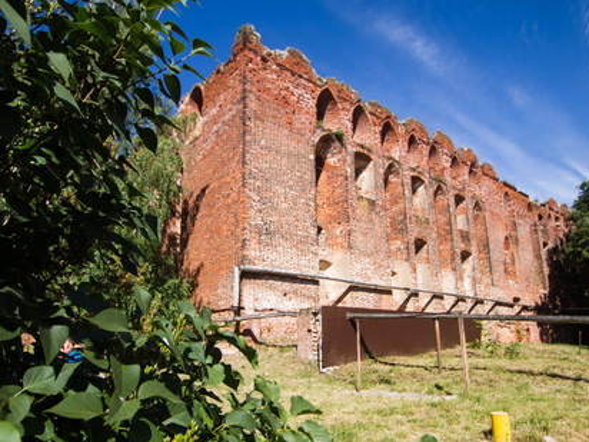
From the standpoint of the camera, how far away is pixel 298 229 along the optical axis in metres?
14.0

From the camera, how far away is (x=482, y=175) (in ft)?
82.2

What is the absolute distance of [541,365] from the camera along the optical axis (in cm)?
1100

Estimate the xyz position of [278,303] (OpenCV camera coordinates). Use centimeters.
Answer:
(-49, 242, 1289)

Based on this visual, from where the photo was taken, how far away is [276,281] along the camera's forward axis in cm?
1303

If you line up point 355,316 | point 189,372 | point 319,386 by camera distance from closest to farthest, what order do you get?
point 189,372 < point 319,386 < point 355,316

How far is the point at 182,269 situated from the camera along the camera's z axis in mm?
14969

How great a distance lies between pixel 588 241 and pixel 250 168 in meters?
18.9

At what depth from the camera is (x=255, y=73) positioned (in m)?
14.1

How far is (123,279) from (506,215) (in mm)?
23155

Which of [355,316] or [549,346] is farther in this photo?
[549,346]

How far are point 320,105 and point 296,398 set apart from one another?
1670 cm

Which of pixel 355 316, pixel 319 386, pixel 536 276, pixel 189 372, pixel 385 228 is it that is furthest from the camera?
pixel 536 276

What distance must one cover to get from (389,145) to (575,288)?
1739 cm

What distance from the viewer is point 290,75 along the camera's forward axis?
15217 mm

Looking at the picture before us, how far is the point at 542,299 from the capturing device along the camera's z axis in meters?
27.4

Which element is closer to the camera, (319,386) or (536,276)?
(319,386)

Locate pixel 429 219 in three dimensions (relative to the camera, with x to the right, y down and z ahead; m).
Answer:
(6.15, -0.07, 20.22)

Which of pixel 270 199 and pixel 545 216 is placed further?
pixel 545 216

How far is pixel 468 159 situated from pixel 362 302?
43.1 ft

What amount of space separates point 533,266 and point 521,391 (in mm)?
22519

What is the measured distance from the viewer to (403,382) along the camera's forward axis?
29.2 feet

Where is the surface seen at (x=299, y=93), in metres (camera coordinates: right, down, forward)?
(0.17, -4.43, 15.32)
